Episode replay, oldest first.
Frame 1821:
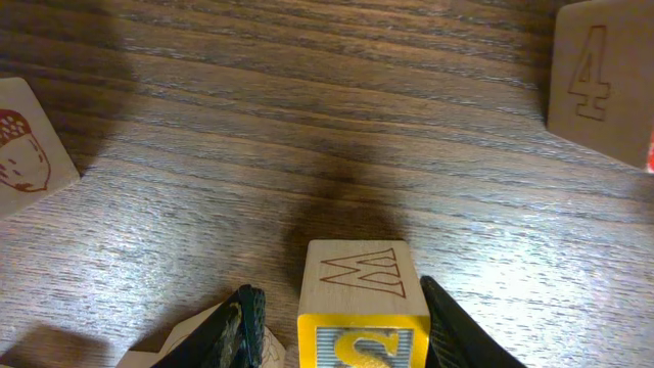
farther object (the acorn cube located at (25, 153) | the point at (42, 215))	The point at (42, 215).
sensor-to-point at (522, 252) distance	10 cm.
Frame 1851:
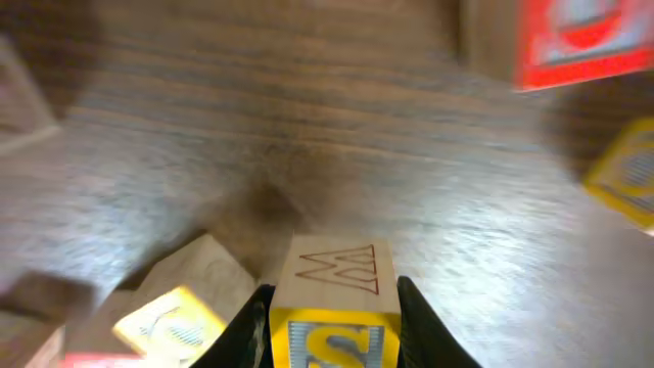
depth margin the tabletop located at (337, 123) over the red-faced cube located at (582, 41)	4 cm.
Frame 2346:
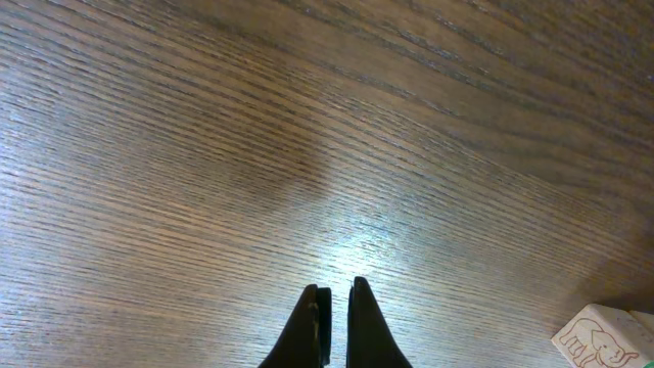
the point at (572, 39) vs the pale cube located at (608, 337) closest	The point at (572, 39).
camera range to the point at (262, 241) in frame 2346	11 cm.
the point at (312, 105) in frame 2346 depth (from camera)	9 cm.
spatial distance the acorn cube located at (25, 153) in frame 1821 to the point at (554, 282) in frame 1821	15 cm.
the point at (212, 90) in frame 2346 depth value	9 cm.
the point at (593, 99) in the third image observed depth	11 cm.
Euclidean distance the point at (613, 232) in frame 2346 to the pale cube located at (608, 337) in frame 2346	5 cm.
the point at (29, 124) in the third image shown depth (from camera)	8 cm.
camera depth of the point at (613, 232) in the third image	14 cm.
